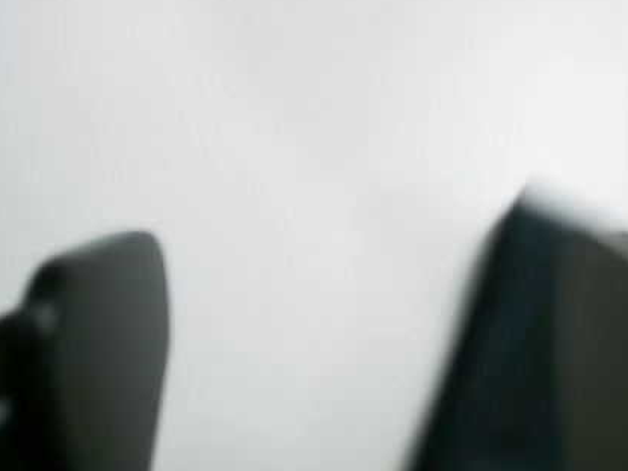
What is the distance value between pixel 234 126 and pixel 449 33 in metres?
0.061

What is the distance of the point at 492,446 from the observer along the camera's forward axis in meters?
0.179

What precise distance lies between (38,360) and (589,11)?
0.188m

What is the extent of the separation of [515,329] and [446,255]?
0.025 metres

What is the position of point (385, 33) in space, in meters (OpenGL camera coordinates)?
(0.019, 0.051, -0.220)

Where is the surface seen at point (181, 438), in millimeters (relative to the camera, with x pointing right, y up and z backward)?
(-30, -46, -185)

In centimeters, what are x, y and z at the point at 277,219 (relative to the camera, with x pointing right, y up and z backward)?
(-0.9, 0.3, -20.3)

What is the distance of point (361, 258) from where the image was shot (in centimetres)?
20.0

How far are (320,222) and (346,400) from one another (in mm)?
44

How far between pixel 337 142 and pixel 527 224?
0.051 m

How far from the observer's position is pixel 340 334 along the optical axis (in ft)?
0.634

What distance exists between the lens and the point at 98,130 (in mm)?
210

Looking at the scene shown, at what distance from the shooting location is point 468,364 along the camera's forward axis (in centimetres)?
18.6

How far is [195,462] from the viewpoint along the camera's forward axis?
183 millimetres

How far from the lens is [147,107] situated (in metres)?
0.213

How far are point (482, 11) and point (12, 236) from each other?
13.2 cm

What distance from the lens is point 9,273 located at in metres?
0.198

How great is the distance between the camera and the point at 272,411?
187mm
